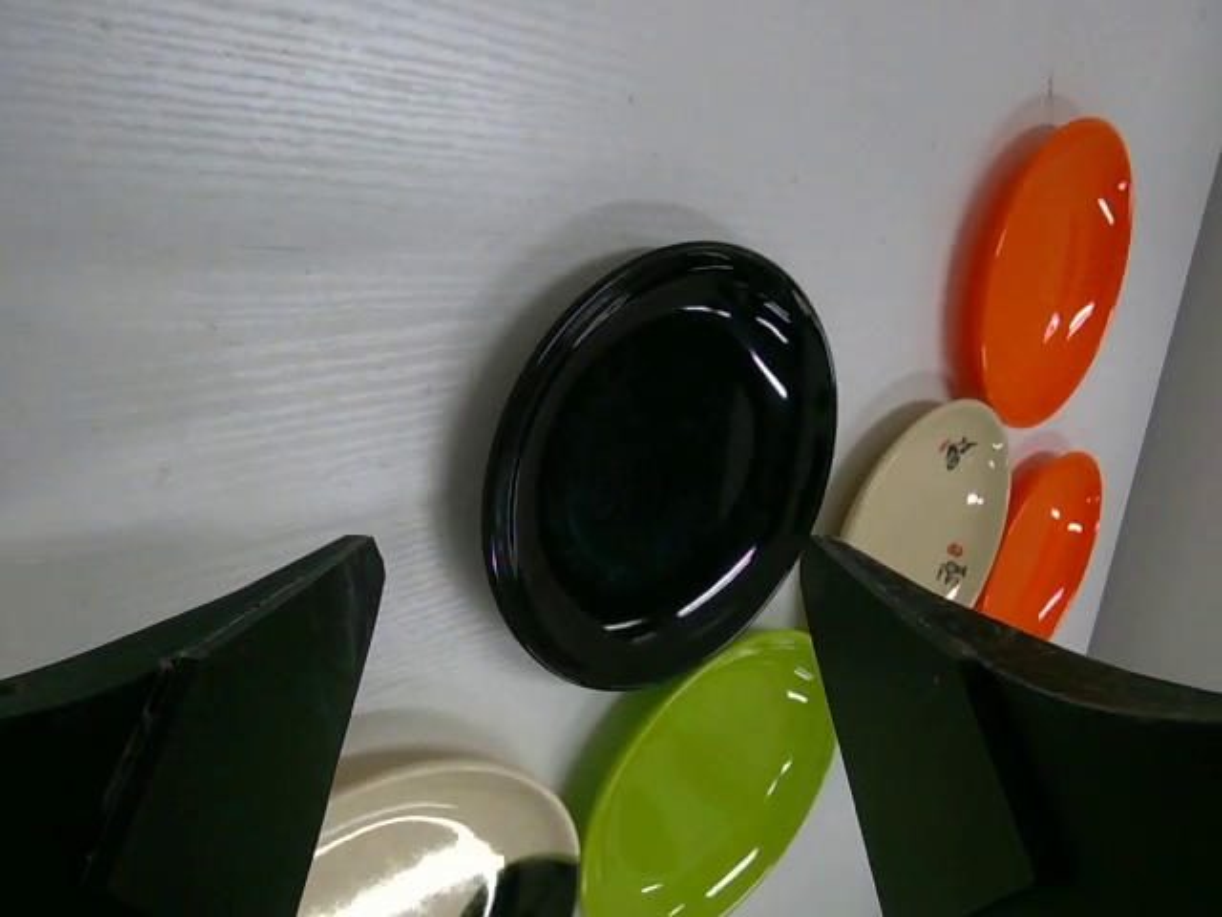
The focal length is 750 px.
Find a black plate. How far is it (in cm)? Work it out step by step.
Pixel: (659, 461)
Opposite edges: (555, 672), (763, 257)
Span in pixels = √((763 - 555)² + (672 - 257)²) = 464 px
True span ≈ 14.5 cm
Distance = focal length · true span / span in pixels = 750 · 14.5 / 464 = 23.4 cm
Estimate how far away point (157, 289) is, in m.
0.16
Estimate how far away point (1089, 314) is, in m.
0.41
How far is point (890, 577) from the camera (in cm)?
11.6
